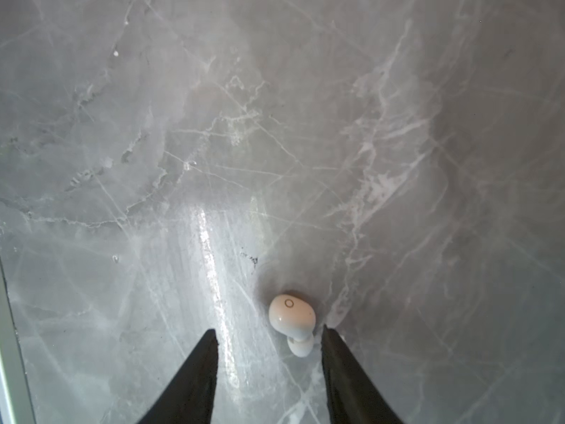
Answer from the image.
The point at x=33, y=264 has a depth from the camera of 13.9 centimetres.
The point at x=206, y=312 has a depth from the camera of 12.5 centimetres.
The point at x=211, y=119 has a depth from the camera of 11.8 centimetres.
The point at x=482, y=25 has a depth from the camera of 10.1 centimetres.
